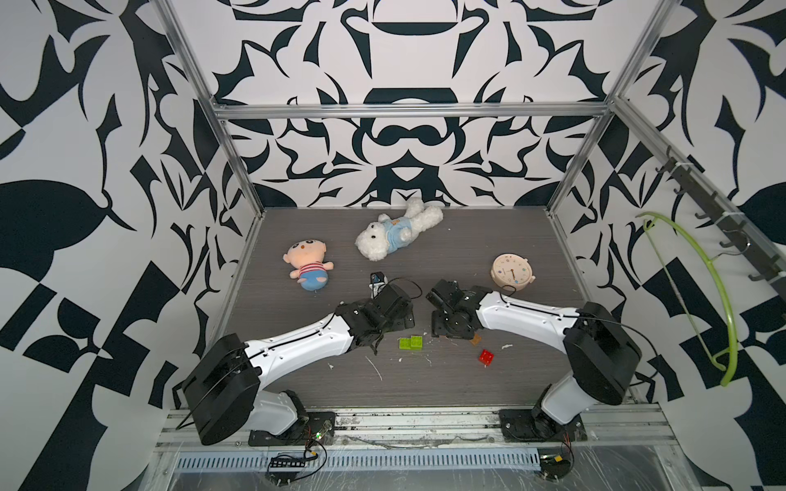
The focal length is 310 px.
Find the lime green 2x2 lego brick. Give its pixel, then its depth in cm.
(417, 341), 86.8 cm
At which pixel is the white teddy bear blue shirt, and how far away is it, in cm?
(377, 239), 102.0 cm
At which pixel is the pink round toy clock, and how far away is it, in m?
(509, 270), 1.017 m
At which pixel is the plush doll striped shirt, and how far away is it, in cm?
(308, 255), 98.9 cm
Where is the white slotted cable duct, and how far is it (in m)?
(333, 459), 0.714 m
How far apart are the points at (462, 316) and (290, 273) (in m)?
0.57
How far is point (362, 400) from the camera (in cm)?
79.4
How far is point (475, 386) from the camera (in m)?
0.82
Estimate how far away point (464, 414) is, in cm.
78.6
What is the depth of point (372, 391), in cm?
81.4
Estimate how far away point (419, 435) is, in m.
0.74
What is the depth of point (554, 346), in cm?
50.5
